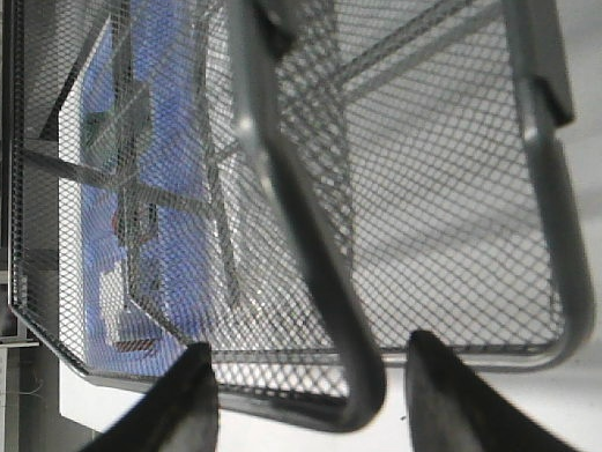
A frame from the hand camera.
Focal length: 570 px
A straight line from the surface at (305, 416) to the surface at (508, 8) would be 0.085 m long.
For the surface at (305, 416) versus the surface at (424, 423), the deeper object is the surface at (305, 416).
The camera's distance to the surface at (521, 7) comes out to 0.104 m.
